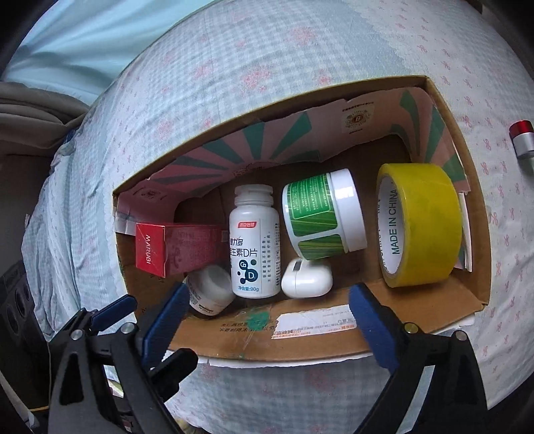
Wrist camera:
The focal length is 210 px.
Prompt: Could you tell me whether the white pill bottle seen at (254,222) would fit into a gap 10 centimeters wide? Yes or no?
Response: Yes

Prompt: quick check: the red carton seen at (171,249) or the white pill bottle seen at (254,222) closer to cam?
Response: The red carton

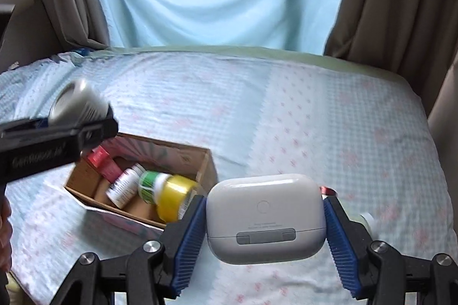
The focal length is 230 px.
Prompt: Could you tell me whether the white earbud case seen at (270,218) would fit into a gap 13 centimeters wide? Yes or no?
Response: Yes

